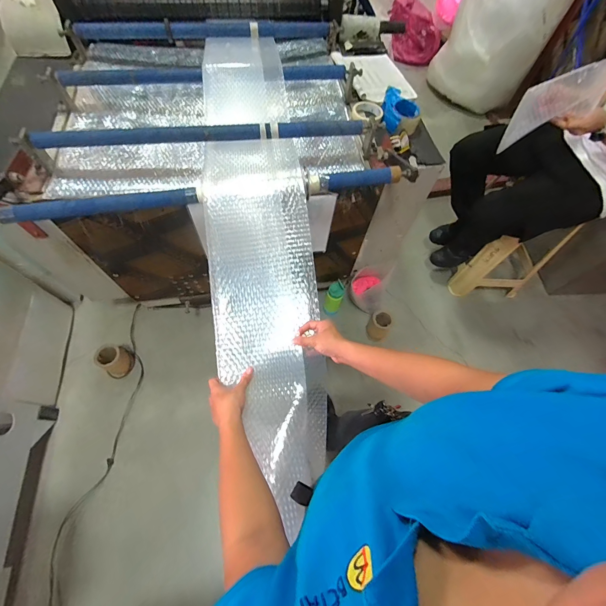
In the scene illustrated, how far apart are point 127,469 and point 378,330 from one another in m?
1.161

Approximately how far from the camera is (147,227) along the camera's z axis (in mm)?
870

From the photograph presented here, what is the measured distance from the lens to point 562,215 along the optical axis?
1.086 metres

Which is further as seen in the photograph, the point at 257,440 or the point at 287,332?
the point at 287,332

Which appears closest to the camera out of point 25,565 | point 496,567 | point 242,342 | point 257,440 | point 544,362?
point 496,567

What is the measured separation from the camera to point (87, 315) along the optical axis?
138.1cm

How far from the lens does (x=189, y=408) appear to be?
1292 mm

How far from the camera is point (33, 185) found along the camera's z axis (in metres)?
0.744

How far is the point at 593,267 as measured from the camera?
5.113 feet

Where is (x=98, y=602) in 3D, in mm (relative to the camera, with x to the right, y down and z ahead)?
(-679, 995, 976)

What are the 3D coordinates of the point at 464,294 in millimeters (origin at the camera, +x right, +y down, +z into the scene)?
(847, -42, 1538)

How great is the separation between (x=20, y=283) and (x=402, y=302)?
1622 millimetres

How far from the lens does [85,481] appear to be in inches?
43.50

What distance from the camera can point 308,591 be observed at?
0.205m

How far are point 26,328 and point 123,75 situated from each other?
963 millimetres

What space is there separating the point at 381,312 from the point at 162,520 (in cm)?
117.9

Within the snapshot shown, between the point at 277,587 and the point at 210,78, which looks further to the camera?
the point at 210,78

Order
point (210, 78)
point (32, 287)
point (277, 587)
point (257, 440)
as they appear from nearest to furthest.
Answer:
point (277, 587)
point (257, 440)
point (210, 78)
point (32, 287)

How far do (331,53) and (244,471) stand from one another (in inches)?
51.94

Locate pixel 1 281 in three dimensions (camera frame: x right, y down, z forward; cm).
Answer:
(-105.9, -7.5, 103.1)

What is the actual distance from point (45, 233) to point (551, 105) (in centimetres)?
146.5

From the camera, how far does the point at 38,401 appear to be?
1132 millimetres

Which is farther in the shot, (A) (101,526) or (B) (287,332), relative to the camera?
(A) (101,526)
